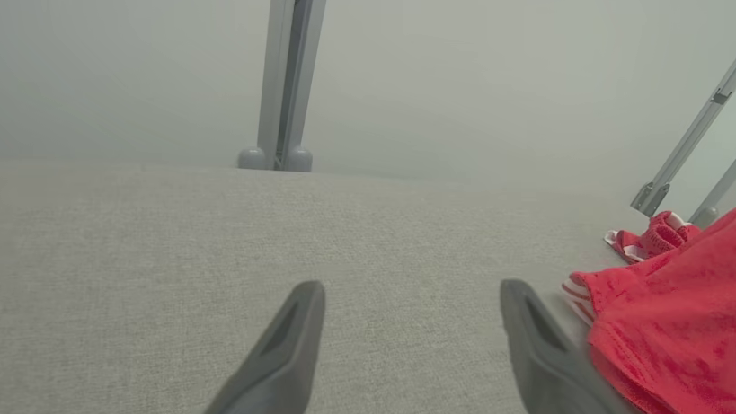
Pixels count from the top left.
### The spot at pixel (101, 33) is how far from the camera, in centimeters? A rough figure will do. Just the number.
54

### The spot at pixel (320, 124) is how far from the camera, in centimeters? A rough figure will do. Just the number.
71

### The spot at pixel (423, 49) is how far from the camera, in centimeters? A rough figure will do. Just the number.
68

### The spot at pixel (9, 209) is how far from the camera, in centimeters? A rough figure will do. Just the number.
28

